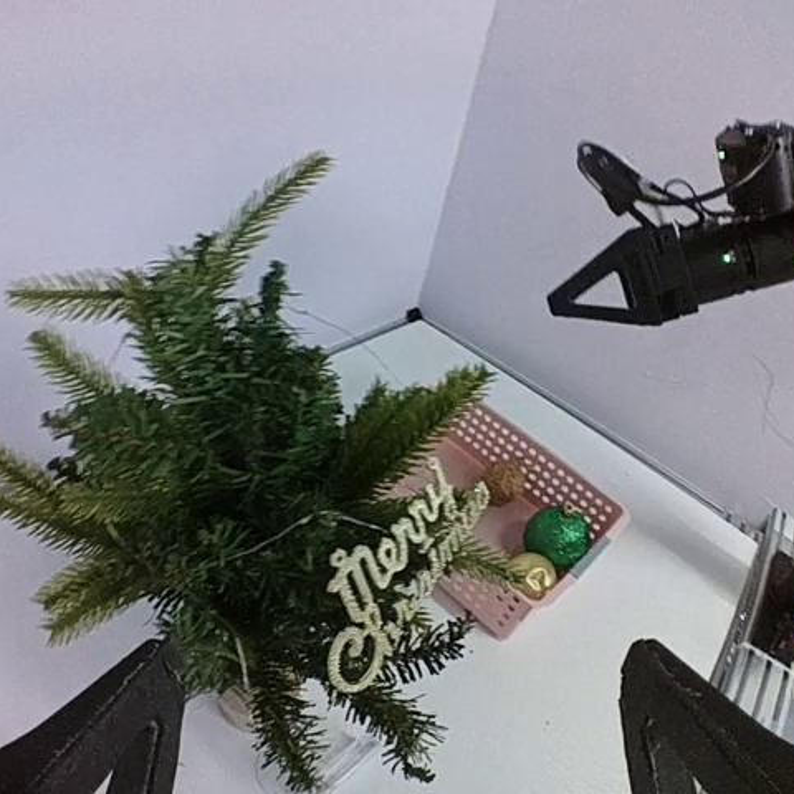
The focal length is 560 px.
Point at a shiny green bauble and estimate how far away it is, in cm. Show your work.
Location: (559, 530)
Opposite edges: (545, 556), (574, 509)
Span in the image = √((574 - 545)² + (556 - 509)²) = 55 px
Real span ≈ 6.1 cm
Depth = focal length · real span / span in the image = 560 · 6.1 / 55 = 62.1 cm
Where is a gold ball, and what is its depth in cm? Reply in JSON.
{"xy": [538, 569], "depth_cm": 55.5}
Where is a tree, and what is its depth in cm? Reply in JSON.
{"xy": [202, 495], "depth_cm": 21.7}
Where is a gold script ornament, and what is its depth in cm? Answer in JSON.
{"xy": [364, 569], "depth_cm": 21.2}
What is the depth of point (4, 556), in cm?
46.7
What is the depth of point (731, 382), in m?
0.754
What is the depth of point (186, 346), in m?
0.200
